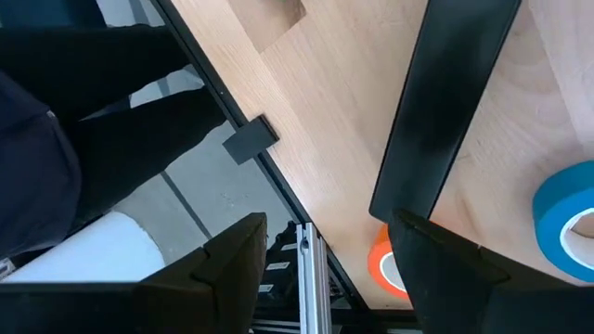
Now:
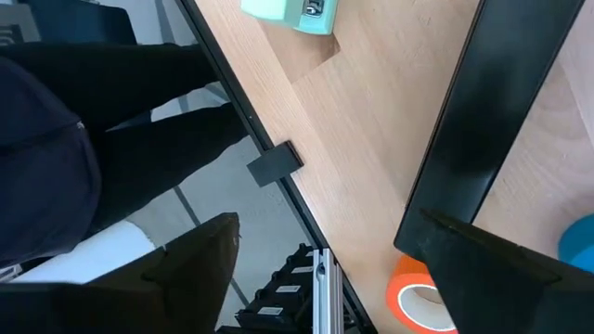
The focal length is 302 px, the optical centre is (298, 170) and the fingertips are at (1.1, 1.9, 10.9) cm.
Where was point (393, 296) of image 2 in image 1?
[375, 264]
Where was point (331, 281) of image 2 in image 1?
[315, 255]
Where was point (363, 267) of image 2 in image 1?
[346, 238]
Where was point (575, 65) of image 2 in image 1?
[545, 11]
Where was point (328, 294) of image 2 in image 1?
[312, 268]
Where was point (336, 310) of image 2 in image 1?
[321, 283]
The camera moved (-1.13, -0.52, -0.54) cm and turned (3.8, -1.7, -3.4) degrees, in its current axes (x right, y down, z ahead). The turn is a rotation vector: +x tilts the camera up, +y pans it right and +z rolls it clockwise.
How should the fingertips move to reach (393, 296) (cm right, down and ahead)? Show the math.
Match in image 1: (375, 264)
Lens distortion: small
With the camera's turn undone = (375, 264) rotated by (-3.8, 1.7, 3.4) degrees = (380, 292)
Parallax in x = 380 - 393 = -13 px
Pixels from centre = 380 - 298 = 82 px
Depth = (focal length * move right - pixels from centre * move ahead) / parallax = (302 * (-1.13) - 82 * (-0.54)) / (-13) = (-341.26 - (-44.28)) / (-13) = -296.98 / (-13) = 22.8 cm
Right of the camera = (x - centre x) * depth / focal length = (393 - 298) * 22.8 / 302 = 7.2 cm
Down from the camera = (y - centre y) * depth / focal length = (296 - 170) * 22.8 / 302 = 9.5 cm
From the fingertips = (right, down, depth) - fingertips = (7.2, 9.5, 22.8) - (1.1, 1.9, 10.9) = (6.1, 7.6, 11.9) cm
Is that point where the fingertips would close? no
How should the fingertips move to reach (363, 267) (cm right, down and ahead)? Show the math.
Match in image 1: (346, 238)
Lens distortion: small
With the camera's turn undone = (346, 238) rotated by (-3.8, 1.7, 3.4) degrees = (351, 263)
Parallax in x = 351 - 363 = -12 px
Pixels from centre = 351 - 298 = 53 px
Depth = (focal length * move right - pixels from centre * move ahead) / parallax = (302 * (-1.13) - 53 * (-0.54)) / (-12) = (-341.26 - (-28.62)) / (-12) = -312.64 / (-12) = 26.1 cm
Right of the camera = (x - centre x) * depth / focal length = (363 - 298) * 26.1 / 302 = 5.6 cm
Down from the camera = (y - centre y) * depth / focal length = (267 - 170) * 26.1 / 302 = 8.4 cm
From the fingertips = (right, down, depth) - fingertips = (5.6, 8.4, 26.1) - (1.1, 1.9, 10.9) = (4.5, 6.5, 15.2) cm
Is that point where the fingertips would close? no
